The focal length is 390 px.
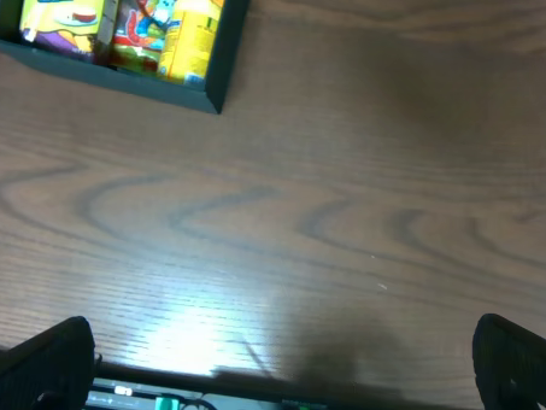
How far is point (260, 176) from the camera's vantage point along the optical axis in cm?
41.0

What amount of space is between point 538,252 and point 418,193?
0.463 ft

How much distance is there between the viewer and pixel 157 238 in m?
0.410

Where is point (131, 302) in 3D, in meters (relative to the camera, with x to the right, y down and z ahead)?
(-0.147, 0.101, 0.409)

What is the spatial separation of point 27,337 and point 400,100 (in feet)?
1.523

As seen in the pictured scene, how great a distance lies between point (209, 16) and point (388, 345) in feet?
1.217

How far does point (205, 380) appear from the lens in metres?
0.406

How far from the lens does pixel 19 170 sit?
0.412 metres

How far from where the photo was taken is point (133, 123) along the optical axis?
0.412 m

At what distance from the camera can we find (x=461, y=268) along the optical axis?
40.7cm

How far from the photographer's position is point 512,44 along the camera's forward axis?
0.410 metres

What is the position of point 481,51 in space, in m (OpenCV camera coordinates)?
(0.223, -0.164, 0.410)

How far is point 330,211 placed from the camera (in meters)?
0.409

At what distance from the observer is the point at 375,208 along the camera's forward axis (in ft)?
1.340

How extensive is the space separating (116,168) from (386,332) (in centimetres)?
33.1

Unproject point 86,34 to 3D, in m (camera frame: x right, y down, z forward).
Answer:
(-0.173, -0.158, 0.361)

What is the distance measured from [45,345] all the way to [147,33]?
1.240ft

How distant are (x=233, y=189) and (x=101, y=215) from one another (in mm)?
140
